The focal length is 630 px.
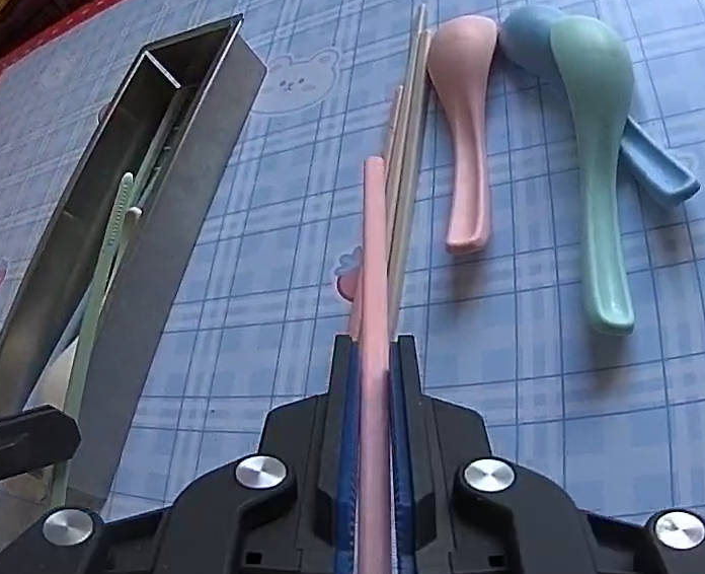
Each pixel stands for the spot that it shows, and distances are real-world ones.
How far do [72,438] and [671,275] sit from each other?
0.22 meters

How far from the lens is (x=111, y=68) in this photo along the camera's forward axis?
497mm

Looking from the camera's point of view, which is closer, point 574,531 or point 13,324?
point 574,531

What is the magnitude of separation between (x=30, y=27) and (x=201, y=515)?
965 millimetres

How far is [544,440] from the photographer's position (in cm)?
19.7

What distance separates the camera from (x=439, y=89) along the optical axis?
0.904 ft

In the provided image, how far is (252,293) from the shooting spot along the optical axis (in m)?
0.29

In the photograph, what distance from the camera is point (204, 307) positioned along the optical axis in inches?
11.89

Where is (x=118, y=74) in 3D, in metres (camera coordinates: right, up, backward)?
(-0.202, 0.175, -0.483)

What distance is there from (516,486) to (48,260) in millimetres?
325

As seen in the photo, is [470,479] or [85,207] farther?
[85,207]

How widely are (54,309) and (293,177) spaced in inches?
6.49

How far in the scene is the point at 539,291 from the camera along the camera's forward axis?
0.728ft

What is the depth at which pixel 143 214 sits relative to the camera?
0.29m

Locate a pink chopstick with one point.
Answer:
[374,268]

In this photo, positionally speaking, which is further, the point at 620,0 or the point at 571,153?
the point at 620,0

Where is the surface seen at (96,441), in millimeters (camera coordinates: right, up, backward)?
(-119, -75, -270)

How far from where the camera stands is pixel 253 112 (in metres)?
0.36
